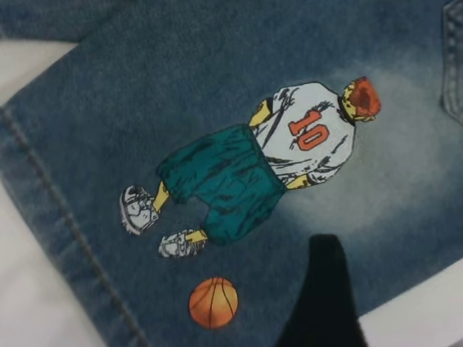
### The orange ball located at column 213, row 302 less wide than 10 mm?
No

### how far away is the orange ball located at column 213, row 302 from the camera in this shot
26.4 cm

